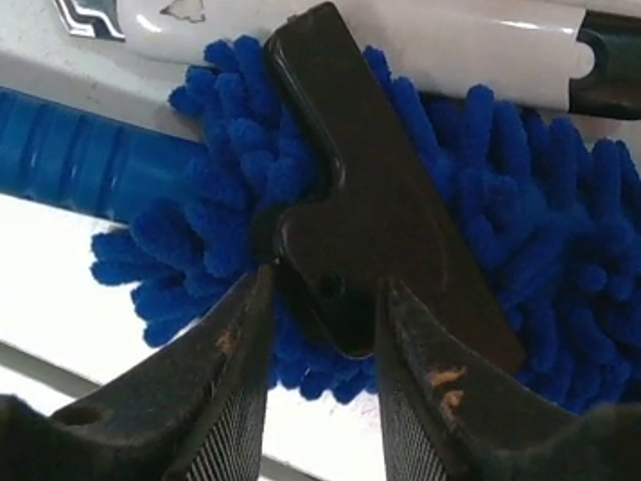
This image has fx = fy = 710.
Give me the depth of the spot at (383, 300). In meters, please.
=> The spot at (383, 300) sits about 0.135 meters away.
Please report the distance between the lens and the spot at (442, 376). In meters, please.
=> Depth: 0.092 meters.
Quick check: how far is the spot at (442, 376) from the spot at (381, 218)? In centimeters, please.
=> Estimated: 6.7 centimeters.
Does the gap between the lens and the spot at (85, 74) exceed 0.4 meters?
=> Nope.
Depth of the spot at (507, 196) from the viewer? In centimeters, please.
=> Estimated at 17.1 centimeters.
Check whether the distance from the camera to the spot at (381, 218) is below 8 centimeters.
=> Nope.
